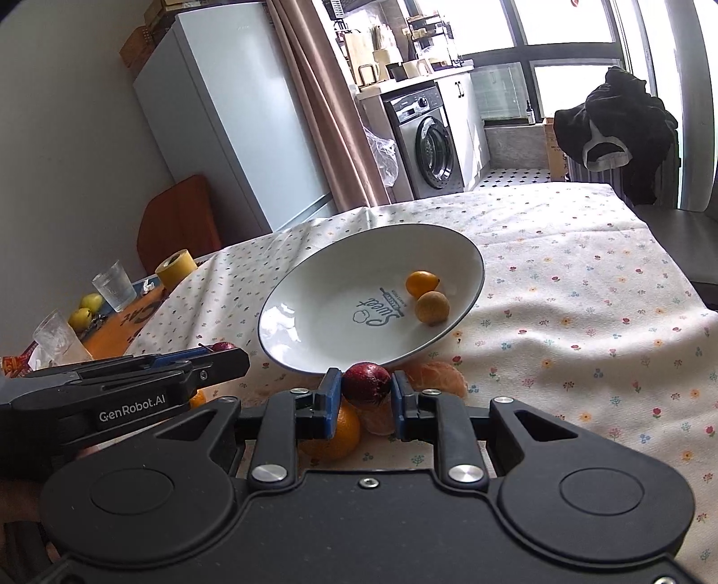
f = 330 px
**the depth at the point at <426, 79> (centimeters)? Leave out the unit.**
161

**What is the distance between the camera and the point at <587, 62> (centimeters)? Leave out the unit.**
160

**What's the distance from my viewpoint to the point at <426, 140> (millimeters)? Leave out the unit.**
1710

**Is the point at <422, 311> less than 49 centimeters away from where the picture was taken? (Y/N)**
Y

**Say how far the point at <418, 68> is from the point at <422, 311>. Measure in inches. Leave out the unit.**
77

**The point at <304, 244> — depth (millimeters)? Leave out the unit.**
480

